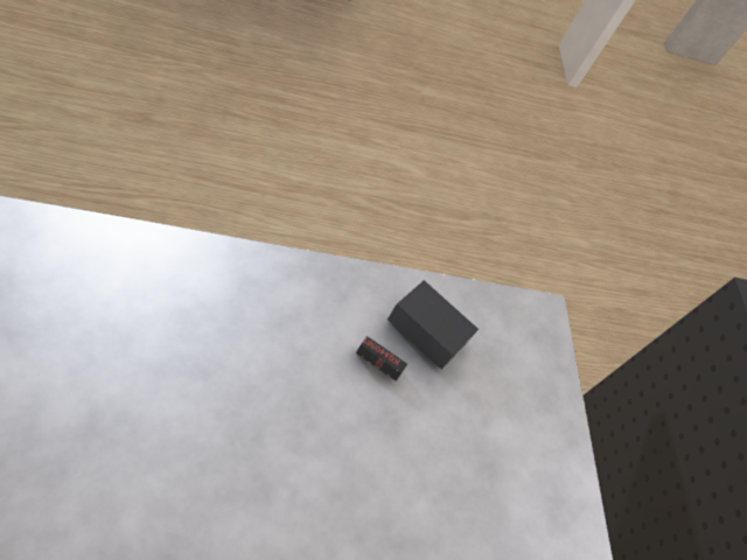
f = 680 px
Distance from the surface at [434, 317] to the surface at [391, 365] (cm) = 9
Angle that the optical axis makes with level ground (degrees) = 52
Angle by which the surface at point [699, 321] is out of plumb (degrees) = 0
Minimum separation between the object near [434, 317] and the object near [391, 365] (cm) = 4
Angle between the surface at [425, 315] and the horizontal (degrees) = 0
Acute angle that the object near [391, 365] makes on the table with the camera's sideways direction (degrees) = 31
